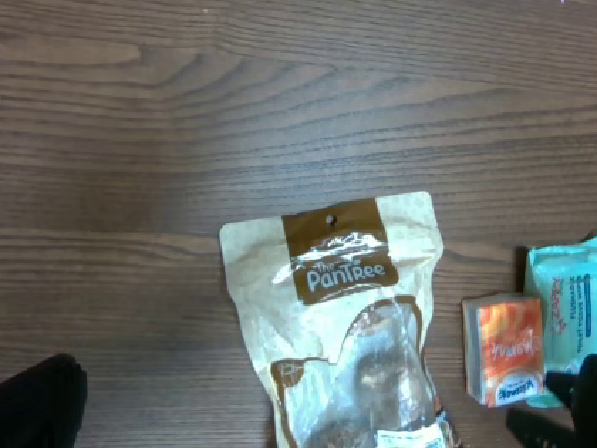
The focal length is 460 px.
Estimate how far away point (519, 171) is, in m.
0.357
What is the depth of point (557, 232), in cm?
36.7
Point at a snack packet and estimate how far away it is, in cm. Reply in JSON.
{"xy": [327, 266], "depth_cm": 30.8}
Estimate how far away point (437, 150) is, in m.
0.343
